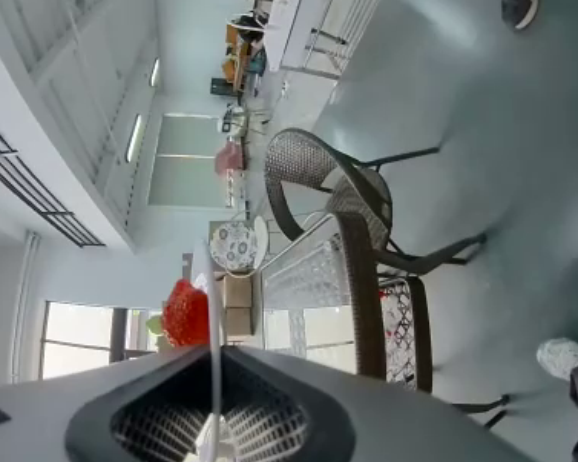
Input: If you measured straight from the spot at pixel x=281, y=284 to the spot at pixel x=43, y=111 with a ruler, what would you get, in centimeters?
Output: The 3D distance between the spot at pixel x=281, y=284 and the spot at pixel x=43, y=111 comes to 197.6 cm.
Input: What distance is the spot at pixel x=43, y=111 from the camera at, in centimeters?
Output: In camera coordinates, the spot at pixel x=43, y=111 has a depth of 92.6 cm.
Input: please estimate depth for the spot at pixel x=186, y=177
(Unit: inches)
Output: The camera sees the spot at pixel x=186, y=177 at a depth of 169.6 in.
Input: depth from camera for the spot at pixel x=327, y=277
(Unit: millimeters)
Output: From where the picture was taken, the spot at pixel x=327, y=277 is about 469 mm away.
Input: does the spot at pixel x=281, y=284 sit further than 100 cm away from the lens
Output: Nope.
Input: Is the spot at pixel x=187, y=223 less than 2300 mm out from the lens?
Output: Nope.
